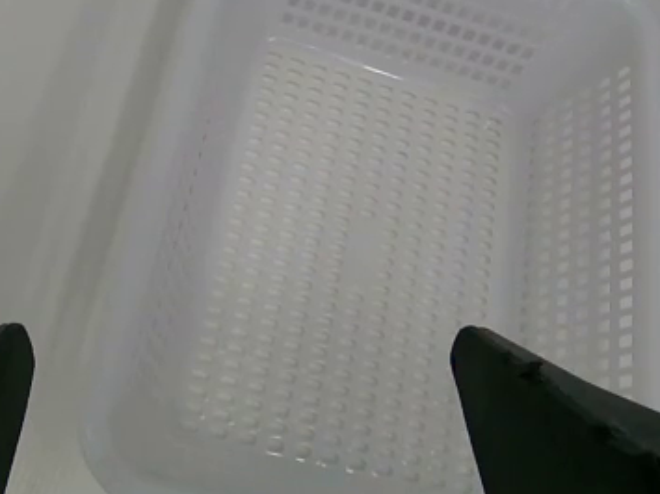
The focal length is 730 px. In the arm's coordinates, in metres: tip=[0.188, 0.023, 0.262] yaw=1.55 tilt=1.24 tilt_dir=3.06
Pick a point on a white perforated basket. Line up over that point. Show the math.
White perforated basket: at (409, 147)
Going straight down, the gripper lands at: (160, 461)
Offset right in the picture ≈ 0.151 m
Offset up in the picture ≈ 0.204 m
Picture right, in the arm's axes = (cos(yaw), sin(yaw)) = (cos(1.55), sin(1.55)) = (0.021, 1.000)
Picture up, in the arm's axes = (-sin(yaw), cos(yaw)) = (-1.000, 0.021)
Move = offset right × picture right + offset up × picture up = 0.151 × (0.021, 1.000) + 0.204 × (-1.000, 0.021) = (-0.201, 0.155) m
New position = tip + move = (0.188, 0.023) + (-0.201, 0.155) = (-0.013, 0.178) m
Distance to move = √((-0.201)² + 0.155²) = 0.254 m
Lined up to begin with (within 0.02 m)? 0.254 ≥ 0.02, so no
